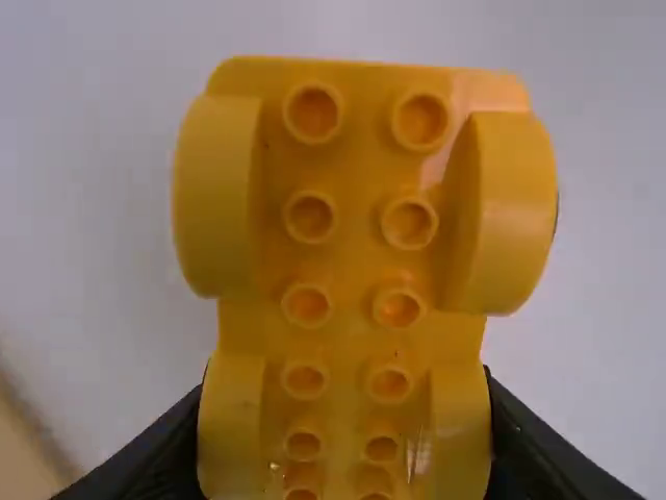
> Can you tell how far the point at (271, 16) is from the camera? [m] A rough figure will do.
The depth is 0.19 meters.
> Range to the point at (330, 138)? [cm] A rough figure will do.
About 6 centimeters.
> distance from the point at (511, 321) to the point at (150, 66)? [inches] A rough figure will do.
Just about 9 inches.
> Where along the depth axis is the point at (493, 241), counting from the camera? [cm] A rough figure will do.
Looks like 6 centimeters.
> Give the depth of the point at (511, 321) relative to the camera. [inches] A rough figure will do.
Looks like 8 inches.
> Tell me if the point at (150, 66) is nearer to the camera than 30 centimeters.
Yep.
